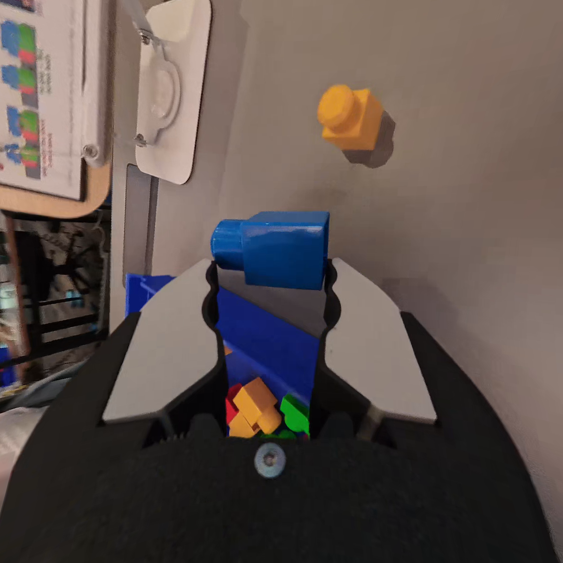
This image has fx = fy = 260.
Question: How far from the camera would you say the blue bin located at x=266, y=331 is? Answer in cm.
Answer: 25.7 cm.

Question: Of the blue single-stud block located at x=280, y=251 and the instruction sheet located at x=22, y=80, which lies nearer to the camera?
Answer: The blue single-stud block.

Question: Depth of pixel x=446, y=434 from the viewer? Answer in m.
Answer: 0.058 m.

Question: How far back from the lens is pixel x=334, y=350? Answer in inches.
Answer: 3.0 in.

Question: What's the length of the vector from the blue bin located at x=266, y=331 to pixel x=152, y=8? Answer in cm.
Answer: 49.1 cm.

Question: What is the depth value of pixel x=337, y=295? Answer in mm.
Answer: 99 mm.

